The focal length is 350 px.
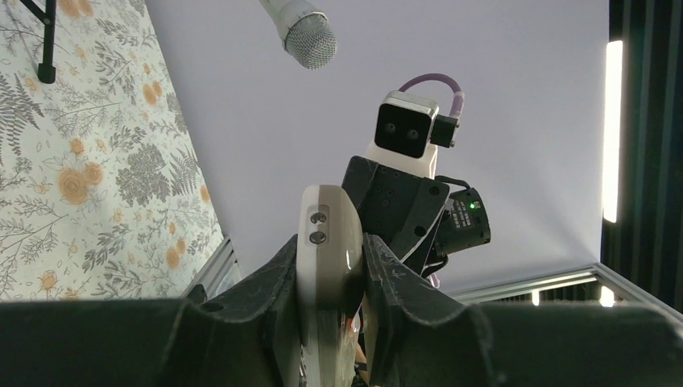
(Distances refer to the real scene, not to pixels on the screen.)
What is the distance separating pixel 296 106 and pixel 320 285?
73.0 centimetres

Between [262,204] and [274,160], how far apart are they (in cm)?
11.3

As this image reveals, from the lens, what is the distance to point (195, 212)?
0.723m

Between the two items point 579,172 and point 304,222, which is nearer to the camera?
point 304,222

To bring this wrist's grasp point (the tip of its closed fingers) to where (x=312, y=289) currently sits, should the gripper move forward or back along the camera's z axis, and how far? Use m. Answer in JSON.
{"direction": "back", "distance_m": 0.049}

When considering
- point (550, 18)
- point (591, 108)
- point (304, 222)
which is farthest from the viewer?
point (591, 108)

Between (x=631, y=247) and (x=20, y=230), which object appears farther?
(x=631, y=247)

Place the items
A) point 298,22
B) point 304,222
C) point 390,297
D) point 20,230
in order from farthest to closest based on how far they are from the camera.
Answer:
point 20,230, point 298,22, point 304,222, point 390,297

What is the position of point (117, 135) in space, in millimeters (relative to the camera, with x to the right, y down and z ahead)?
(-343, -93, 521)

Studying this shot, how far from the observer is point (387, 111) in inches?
10.39

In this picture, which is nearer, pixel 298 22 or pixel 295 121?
pixel 298 22

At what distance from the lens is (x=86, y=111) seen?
0.468 metres

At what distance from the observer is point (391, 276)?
0.312 ft

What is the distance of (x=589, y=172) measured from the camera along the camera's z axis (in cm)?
82.1

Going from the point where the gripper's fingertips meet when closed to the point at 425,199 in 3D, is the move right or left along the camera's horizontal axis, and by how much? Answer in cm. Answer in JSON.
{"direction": "right", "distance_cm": 6.0}

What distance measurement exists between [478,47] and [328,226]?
771 mm

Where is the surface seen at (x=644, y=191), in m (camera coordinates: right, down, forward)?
(1.866, -0.035, 2.118)

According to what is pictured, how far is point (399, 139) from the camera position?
274 millimetres

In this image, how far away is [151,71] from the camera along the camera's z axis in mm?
661

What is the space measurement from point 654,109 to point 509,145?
1.844 meters

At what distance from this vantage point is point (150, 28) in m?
0.691

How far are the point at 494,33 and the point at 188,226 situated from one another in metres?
0.749

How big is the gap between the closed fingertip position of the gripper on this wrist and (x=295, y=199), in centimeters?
71.0

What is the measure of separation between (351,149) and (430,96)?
21.3cm

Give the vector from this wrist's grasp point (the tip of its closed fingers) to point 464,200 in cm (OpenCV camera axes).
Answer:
(11.7, -1.6, 17.8)

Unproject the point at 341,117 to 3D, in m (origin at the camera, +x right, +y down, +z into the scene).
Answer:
(-0.003, -0.183, 0.793)

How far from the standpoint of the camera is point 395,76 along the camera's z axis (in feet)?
2.512
